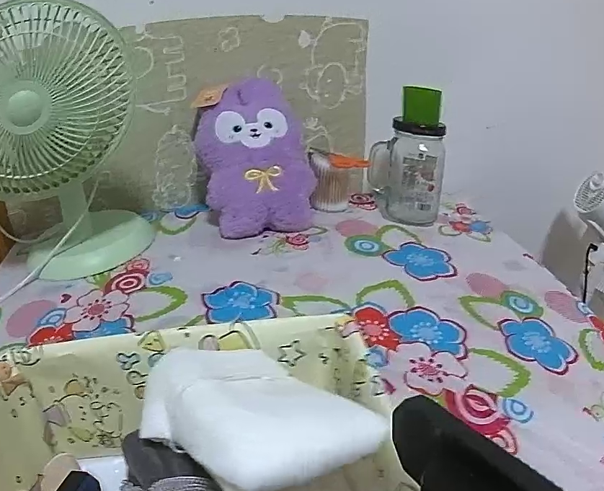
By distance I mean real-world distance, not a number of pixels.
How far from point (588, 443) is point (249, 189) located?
0.448 meters

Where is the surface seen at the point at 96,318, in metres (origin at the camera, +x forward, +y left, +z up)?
(0.399, 0.202, -0.065)

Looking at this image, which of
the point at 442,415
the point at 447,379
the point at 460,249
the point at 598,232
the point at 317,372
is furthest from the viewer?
the point at 598,232

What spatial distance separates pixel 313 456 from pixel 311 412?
2.1 centimetres

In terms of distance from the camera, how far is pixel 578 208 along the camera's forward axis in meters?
0.718

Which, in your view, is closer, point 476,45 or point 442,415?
point 442,415

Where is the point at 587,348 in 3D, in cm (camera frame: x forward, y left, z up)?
(37.3, -29.0, -8.3)

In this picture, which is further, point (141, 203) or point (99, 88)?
point (141, 203)

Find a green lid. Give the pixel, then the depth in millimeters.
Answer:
(422, 105), 550 millimeters

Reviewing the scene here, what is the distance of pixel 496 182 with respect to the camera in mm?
782

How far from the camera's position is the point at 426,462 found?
0.275 feet

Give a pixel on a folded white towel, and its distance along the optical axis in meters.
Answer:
[266, 423], 0.147 meters

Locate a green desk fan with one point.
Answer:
(31,120)

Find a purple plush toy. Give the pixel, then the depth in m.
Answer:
(255, 156), 0.544 m

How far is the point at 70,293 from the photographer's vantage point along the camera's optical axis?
44.1cm

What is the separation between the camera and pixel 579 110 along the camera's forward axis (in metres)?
0.751

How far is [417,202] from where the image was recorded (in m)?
0.592

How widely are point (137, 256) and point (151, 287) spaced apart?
0.086 metres

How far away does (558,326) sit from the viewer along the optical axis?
405 millimetres

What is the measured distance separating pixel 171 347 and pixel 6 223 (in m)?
0.544

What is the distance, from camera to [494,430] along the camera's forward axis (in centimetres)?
28.0
